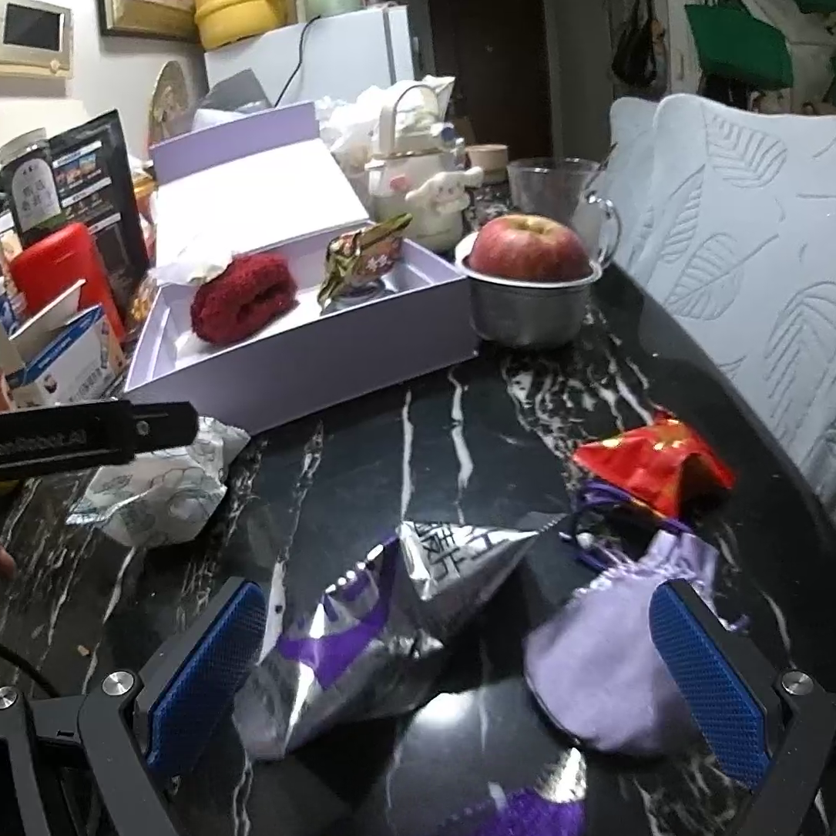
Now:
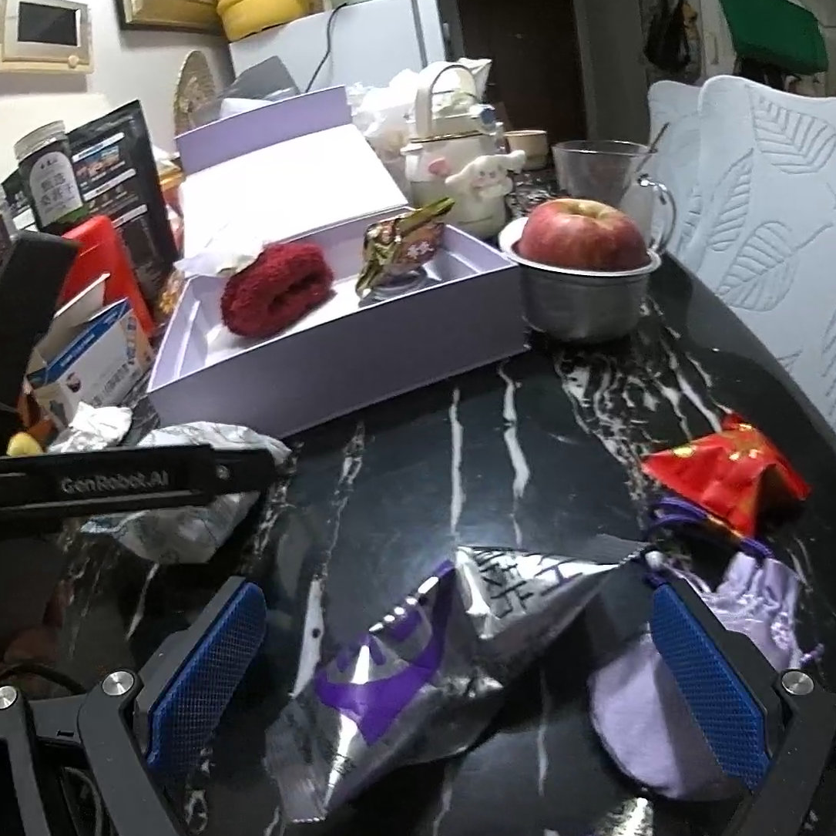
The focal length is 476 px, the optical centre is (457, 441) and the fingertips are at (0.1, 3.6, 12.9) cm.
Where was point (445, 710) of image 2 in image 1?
[393, 668]
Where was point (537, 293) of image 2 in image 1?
[485, 303]
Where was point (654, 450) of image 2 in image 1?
[586, 443]
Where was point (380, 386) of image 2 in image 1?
[338, 389]
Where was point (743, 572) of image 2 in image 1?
[663, 547]
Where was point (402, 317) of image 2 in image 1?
[360, 326]
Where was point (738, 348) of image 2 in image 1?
[678, 354]
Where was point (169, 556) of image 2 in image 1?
[155, 539]
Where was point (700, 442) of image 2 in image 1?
[627, 435]
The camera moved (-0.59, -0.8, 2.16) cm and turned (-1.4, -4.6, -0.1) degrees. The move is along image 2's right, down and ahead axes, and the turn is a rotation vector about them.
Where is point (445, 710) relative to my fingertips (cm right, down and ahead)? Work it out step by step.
Same point in image 1: (393, 668)
Lens distortion: too large to triangulate
Depth by eye: about 11.5 cm
Right of the camera: about -0.3 cm
Down from the camera: about 7.3 cm
From the fingertips = (right, down, depth) - fingertips = (-0.3, 7.3, 11.5) - (0.1, 3.6, 12.9) = (-0.4, 3.7, -1.4) cm
Would closing now pinch that exact spot? no
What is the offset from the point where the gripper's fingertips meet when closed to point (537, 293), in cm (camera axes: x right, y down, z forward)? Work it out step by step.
Same point in image 1: (485, 303)
Lens distortion: too large to triangulate
Depth by eye: about 26.2 cm
Right of the camera: about 4.6 cm
Down from the camera: about -8.5 cm
From the fingertips = (right, down, depth) - fingertips = (4.6, -8.5, 26.2) - (0.1, 3.6, 12.9) = (4.5, -12.1, 13.3) cm
Would closing now pinch that exact spot? no
